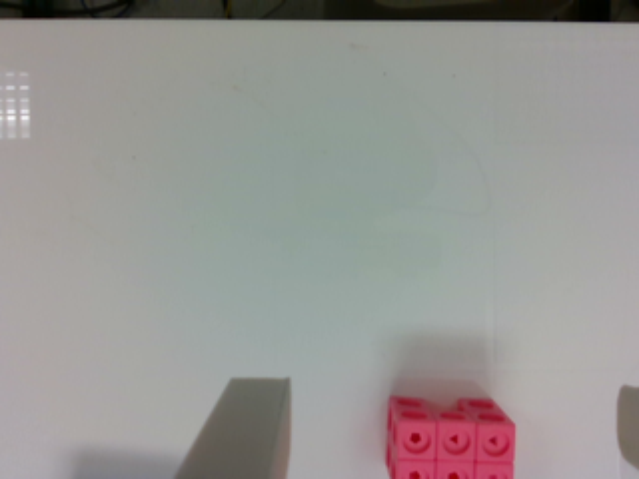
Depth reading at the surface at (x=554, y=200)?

331 millimetres

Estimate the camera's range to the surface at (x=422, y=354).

332 millimetres

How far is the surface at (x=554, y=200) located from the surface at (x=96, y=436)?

276 millimetres

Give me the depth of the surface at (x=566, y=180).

331 millimetres

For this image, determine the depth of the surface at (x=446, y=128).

330 millimetres

